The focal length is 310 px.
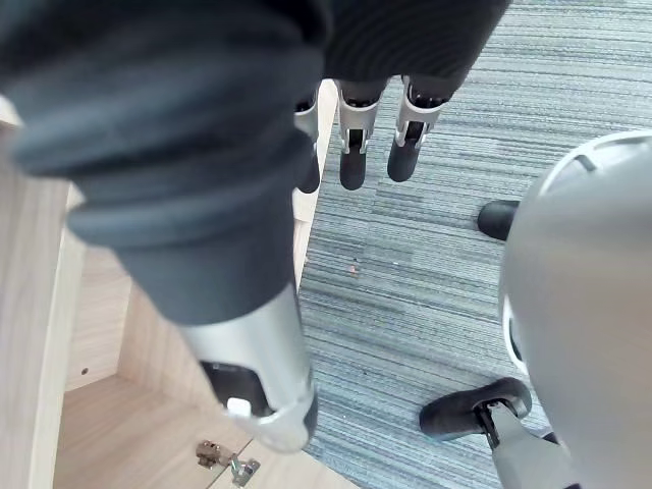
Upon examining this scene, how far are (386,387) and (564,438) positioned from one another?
420mm

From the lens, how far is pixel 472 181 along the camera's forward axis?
548 millimetres

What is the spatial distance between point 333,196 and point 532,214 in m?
0.429

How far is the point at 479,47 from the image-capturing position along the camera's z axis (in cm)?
7.7

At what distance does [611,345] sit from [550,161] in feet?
1.558

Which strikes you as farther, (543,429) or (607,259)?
(543,429)

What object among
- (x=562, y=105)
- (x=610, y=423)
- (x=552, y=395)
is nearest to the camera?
(x=610, y=423)

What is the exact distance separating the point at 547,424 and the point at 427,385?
0.648 feet

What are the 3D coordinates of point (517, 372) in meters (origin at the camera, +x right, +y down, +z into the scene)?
(0.345, 0.200, 0.527)

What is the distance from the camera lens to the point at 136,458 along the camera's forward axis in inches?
17.96

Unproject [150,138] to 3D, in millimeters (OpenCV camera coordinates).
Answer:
(-22, -15, 41)

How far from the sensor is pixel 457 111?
1.823 feet

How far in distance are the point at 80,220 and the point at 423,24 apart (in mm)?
73

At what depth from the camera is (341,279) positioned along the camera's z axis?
24.24 inches

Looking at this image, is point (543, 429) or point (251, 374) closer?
point (251, 374)

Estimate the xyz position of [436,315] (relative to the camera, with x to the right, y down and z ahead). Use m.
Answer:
(0.221, 0.109, 0.564)

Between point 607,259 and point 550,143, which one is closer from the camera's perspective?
point 607,259

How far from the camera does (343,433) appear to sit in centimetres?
61.2

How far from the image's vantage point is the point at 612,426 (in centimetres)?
15.8

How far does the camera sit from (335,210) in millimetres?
620

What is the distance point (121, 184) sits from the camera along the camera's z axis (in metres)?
0.044

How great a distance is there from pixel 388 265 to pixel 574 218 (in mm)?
405

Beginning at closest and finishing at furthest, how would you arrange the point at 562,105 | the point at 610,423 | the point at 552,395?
1. the point at 610,423
2. the point at 552,395
3. the point at 562,105
